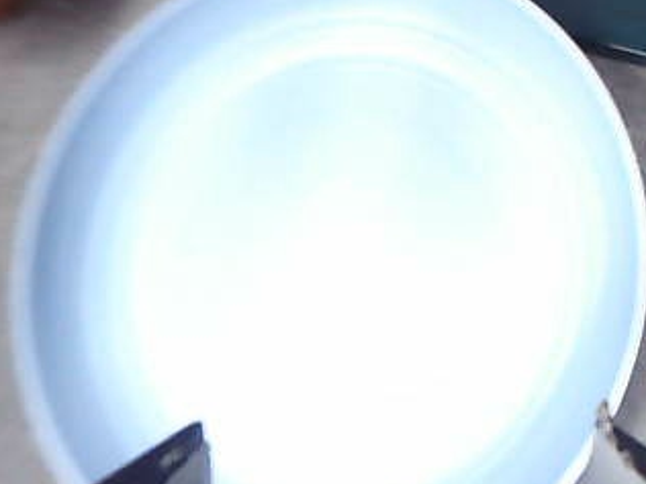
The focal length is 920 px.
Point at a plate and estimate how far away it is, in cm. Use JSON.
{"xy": [336, 215], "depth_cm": 30.0}
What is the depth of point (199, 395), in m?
0.303
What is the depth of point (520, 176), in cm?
28.5
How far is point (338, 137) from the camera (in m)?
0.304
